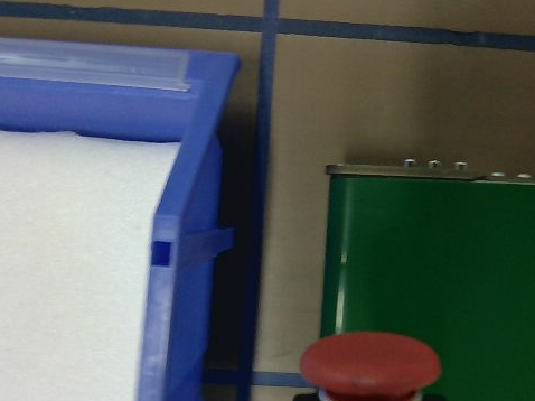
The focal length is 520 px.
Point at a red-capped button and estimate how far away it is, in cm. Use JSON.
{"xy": [372, 371], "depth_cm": 13.4}
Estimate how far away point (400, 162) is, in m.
0.353
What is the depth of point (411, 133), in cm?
35.2
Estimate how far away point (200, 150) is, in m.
0.243
